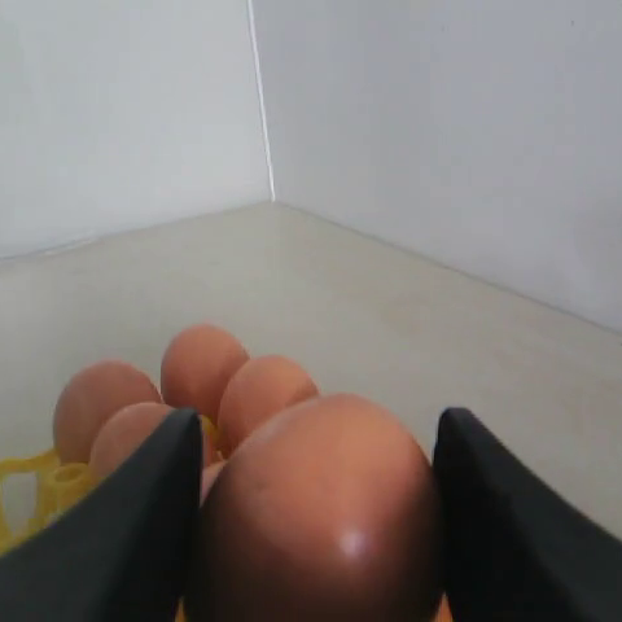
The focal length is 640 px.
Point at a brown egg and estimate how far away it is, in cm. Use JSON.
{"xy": [322, 512], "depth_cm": 9.3}
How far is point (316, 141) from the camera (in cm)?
68.1
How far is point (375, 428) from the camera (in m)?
0.107
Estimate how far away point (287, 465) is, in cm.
9.8
